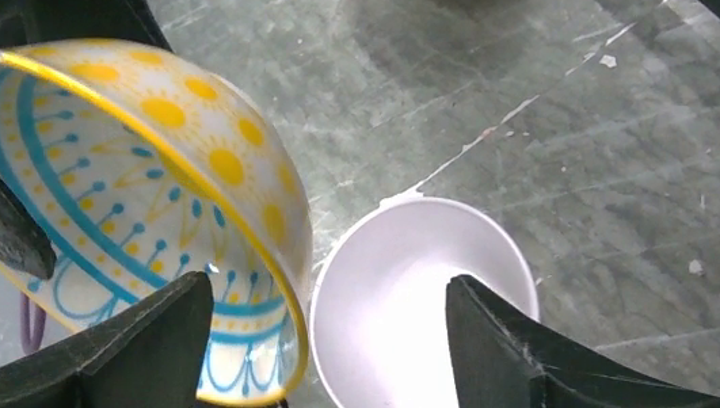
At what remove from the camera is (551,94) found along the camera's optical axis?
0.314 m

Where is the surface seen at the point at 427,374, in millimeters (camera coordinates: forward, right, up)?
(303, 35, -88)

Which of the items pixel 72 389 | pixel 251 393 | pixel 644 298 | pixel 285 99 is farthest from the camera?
pixel 285 99

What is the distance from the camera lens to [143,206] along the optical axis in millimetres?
186

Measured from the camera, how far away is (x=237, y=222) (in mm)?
116

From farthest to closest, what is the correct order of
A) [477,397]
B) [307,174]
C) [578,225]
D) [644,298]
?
[307,174] → [578,225] → [644,298] → [477,397]

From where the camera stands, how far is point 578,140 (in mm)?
301

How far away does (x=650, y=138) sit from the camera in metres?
0.283

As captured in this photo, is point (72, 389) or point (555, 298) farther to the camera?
point (555, 298)

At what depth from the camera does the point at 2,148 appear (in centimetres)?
15.4

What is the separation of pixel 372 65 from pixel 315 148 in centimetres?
6.4

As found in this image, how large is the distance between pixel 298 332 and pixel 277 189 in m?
0.036

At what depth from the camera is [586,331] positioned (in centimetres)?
27.6

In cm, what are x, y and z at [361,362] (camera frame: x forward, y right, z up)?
(29.8, 0.1, -8.1)

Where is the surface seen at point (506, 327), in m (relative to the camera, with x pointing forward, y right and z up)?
(0.103, 0.026, -0.022)

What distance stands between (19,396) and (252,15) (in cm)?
41.7

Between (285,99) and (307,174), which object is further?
(285,99)

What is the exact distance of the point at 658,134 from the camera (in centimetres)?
28.2

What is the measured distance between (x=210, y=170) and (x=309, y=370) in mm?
253

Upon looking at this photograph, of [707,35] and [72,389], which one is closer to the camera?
[72,389]

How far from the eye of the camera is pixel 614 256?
278mm

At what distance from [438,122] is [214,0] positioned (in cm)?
24.2

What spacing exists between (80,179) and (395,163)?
8.15 inches
